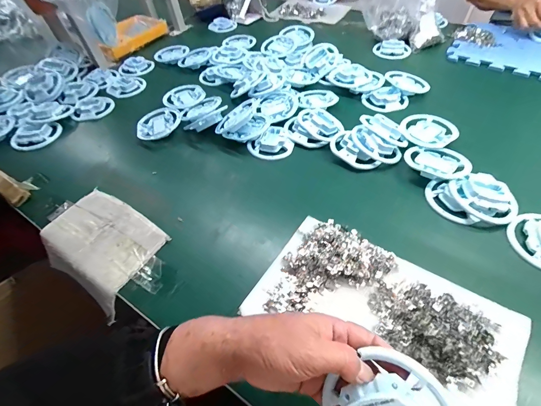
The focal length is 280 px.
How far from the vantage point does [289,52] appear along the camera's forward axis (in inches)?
33.00

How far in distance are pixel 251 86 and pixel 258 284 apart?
507 mm

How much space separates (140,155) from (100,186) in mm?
108

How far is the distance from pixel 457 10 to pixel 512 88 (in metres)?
1.332

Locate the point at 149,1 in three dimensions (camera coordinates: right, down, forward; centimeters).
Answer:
(-48.9, -81.4, 113.4)

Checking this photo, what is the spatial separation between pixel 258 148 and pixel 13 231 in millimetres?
985

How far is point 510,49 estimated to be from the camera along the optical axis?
0.797 meters

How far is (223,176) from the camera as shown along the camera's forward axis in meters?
0.546

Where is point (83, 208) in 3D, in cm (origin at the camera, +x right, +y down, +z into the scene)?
(-34.6, 1.1, 52.0)

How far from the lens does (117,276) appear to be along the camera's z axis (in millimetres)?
424

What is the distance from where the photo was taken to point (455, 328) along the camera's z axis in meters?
0.324

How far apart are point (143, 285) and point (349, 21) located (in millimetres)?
1099

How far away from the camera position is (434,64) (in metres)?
0.792

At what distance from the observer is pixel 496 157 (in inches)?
22.43

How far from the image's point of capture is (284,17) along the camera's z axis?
1.105 m

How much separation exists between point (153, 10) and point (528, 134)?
1335 mm

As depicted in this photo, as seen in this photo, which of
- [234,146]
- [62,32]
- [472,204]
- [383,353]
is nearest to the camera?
[383,353]

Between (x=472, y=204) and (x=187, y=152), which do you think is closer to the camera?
(x=472, y=204)

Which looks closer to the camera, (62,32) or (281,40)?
(281,40)

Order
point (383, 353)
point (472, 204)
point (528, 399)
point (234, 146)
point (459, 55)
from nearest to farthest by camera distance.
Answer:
1. point (383, 353)
2. point (528, 399)
3. point (472, 204)
4. point (234, 146)
5. point (459, 55)

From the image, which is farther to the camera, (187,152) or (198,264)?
(187,152)

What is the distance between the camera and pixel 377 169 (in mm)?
530

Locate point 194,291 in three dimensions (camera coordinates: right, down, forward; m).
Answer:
(-0.107, 0.124, 0.393)
